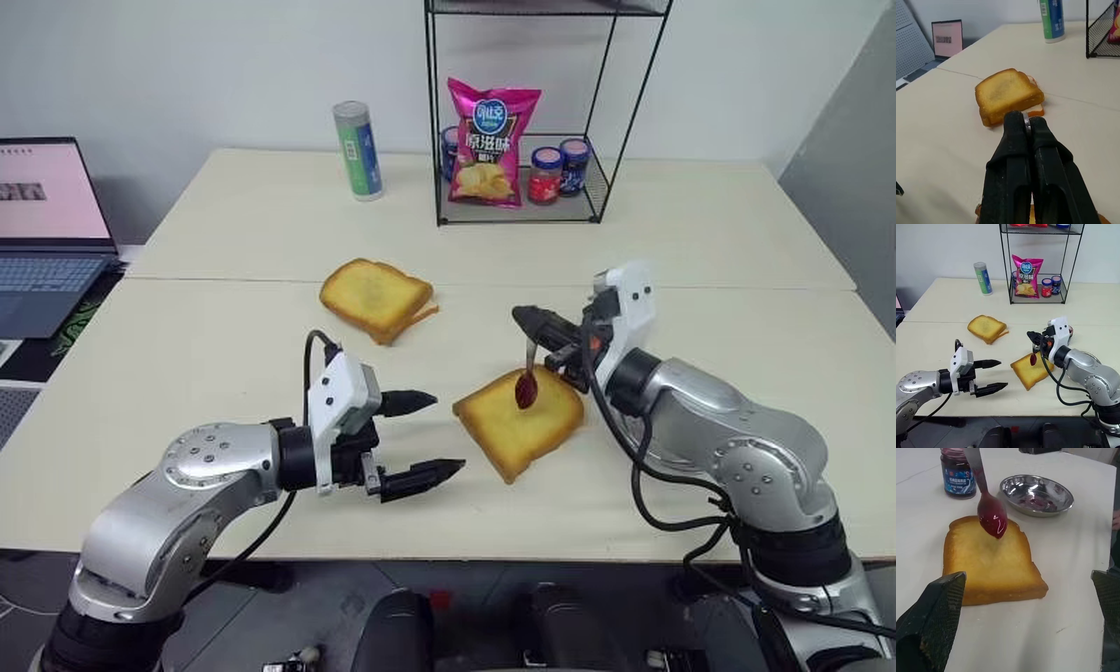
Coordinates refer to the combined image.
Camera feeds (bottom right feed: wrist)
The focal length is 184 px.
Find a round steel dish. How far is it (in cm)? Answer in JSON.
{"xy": [1037, 494], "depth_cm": 36.1}
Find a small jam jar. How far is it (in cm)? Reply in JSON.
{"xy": [957, 474], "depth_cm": 28.6}
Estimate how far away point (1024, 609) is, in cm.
20.0
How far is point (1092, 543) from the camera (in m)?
0.29
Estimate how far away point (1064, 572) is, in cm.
24.3
